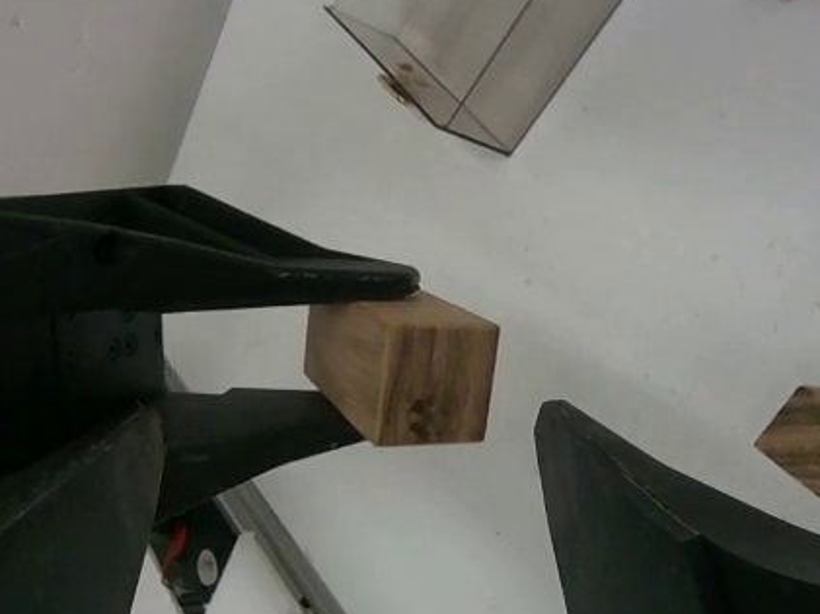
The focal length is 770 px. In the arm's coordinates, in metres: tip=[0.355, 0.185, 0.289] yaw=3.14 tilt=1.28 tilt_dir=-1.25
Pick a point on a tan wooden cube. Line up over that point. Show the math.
Tan wooden cube: pixel (404, 367)
Where the gripper would land: (812, 473)
Error right in the image ≈ -0.010 m
Error up in the image ≈ 0.015 m
Image right, in the arm's axes = (cos(yaw), sin(yaw)) = (cos(3.14), sin(3.14)) = (-1.000, 0.002)
Image up, in the arm's axes = (-sin(yaw), cos(yaw)) = (-0.002, -1.000)
Move = error right × image right + error up × image up = -0.010 × (-1.000, 0.002) + 0.015 × (-0.002, -1.000) = (0.010, -0.015) m
Target = tip + move = (0.355, 0.185) + (0.010, -0.015) = (0.365, 0.170) m
Length of the move = √(0.010² + (-0.015)²) = 0.018 m
Lined up before the move (within 0.02 m)? 0.018 < 0.02, so yes
